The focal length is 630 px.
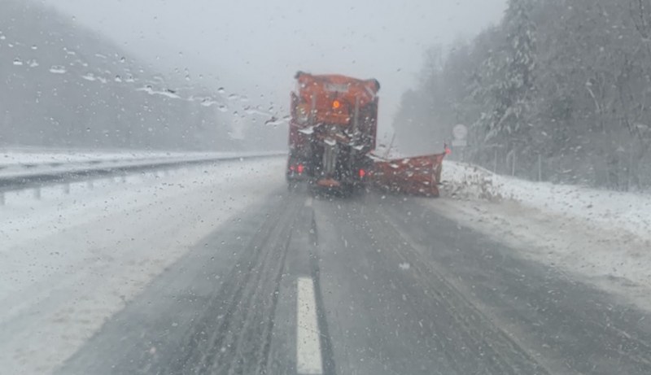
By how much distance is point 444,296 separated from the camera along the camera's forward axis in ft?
21.5

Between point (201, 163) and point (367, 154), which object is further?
point (201, 163)

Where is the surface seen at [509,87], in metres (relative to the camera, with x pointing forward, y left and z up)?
(34.19, -10.04, 5.47)

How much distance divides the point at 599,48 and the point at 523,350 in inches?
712

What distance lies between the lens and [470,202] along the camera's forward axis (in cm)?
1794

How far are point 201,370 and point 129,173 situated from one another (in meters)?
13.0

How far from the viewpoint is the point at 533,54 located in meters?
27.5

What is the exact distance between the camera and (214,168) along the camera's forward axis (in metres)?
26.1

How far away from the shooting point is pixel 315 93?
1894cm

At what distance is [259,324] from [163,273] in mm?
2327

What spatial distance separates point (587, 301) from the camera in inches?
262

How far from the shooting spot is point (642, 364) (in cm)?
469

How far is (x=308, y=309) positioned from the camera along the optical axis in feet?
19.3

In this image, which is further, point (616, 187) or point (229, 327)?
point (616, 187)

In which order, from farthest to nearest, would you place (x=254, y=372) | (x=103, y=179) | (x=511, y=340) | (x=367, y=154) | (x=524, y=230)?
(x=367, y=154) → (x=103, y=179) → (x=524, y=230) → (x=511, y=340) → (x=254, y=372)

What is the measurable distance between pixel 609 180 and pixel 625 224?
33.5 feet

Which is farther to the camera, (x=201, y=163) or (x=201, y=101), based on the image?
(x=201, y=163)

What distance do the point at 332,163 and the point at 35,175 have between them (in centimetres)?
838

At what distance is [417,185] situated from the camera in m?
19.6

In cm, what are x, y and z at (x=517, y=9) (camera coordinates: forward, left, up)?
(3089, -947, 881)

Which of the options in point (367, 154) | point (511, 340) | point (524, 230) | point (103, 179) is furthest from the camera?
point (367, 154)

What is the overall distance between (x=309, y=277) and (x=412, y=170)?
12.7m

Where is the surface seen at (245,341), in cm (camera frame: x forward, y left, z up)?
(488, 63, -120)
